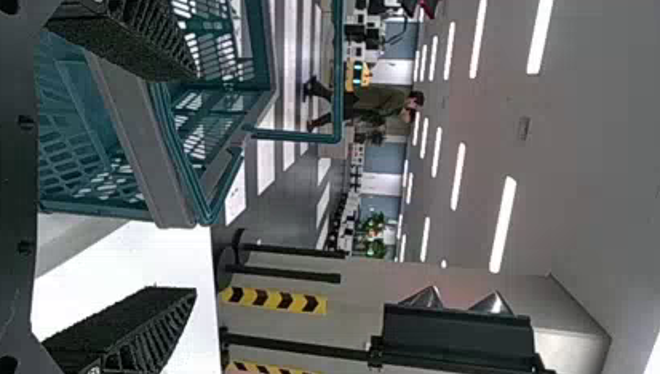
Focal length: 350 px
From where the picture was taken, the crate located at (133, 138) is about 0.25 meters away.
The point at (528, 211) is at a depth of 3.55 meters.
Between the point at (282, 50) and the point at (496, 66), the object deeper in the scene is the point at (496, 66).
